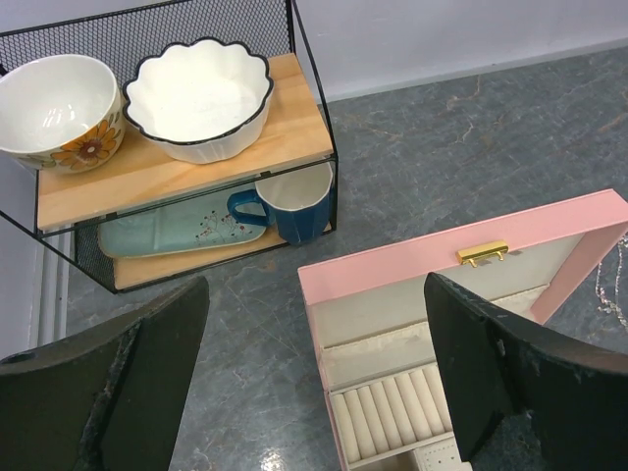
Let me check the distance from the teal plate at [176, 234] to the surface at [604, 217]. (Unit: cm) 44.7 cm
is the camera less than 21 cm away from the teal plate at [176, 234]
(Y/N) N
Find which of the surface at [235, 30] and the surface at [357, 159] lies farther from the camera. the surface at [357, 159]
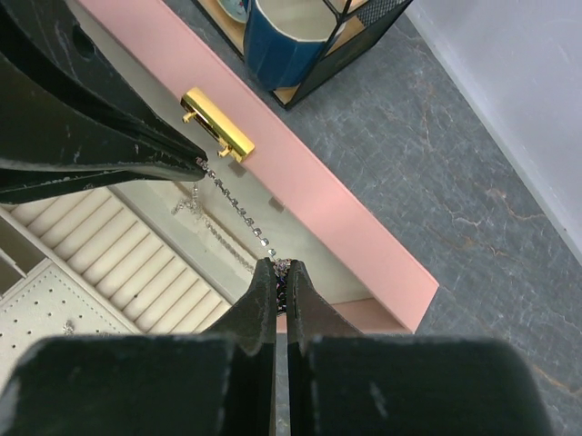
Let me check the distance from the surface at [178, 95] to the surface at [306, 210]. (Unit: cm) 6.5 cm
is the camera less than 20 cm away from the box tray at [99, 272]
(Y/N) N
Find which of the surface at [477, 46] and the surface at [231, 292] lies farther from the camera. the surface at [477, 46]
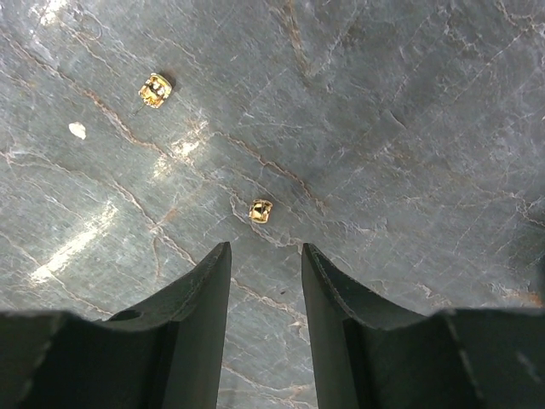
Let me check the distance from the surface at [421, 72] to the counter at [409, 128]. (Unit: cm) 2.2 cm
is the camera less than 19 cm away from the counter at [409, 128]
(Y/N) Y
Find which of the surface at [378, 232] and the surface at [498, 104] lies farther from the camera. the surface at [378, 232]
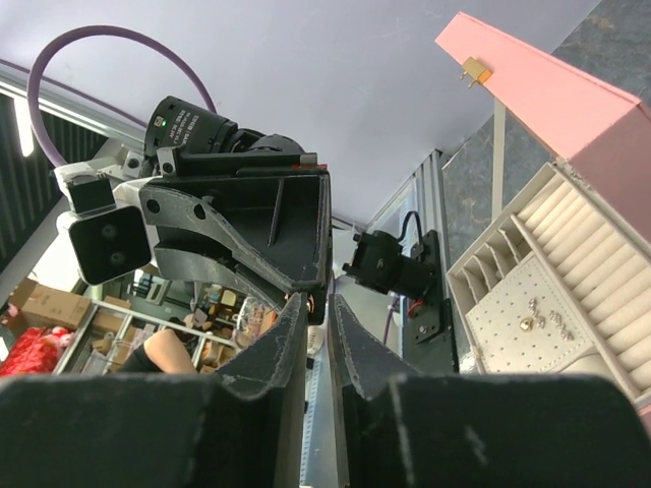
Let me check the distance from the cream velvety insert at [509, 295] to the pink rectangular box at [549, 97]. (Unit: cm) 25.1 cm
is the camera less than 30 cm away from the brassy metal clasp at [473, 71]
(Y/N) Y
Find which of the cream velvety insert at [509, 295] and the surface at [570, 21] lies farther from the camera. the surface at [570, 21]
